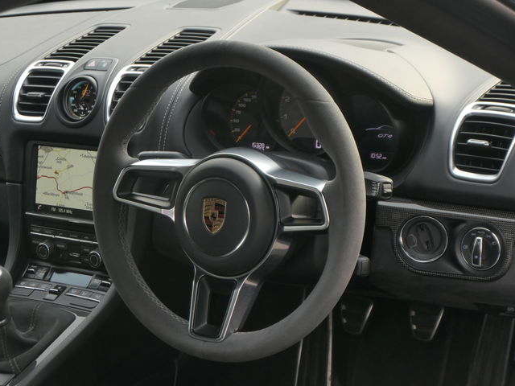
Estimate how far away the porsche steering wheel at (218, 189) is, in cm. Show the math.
Endpoints: (224, 40), (224, 361)
True size ≈ 36.4 cm
Apparent size = 361 − 40 = 321 px
Focal length ≈ 1250 px
Distance from the camera = focal length × true size ÷ apparent size = 1250 × 36.4 ÷ 321 = 141.7 cm
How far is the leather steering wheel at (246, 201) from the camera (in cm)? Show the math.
Endpoints: (228, 41), (228, 361)
True size ≈ 36.3 cm
Apparent size = 361 − 41 = 320 px
Distance from the camera = focal length × true size ÷ apparent size = 1250 × 36.3 ÷ 320 = 141.8 cm
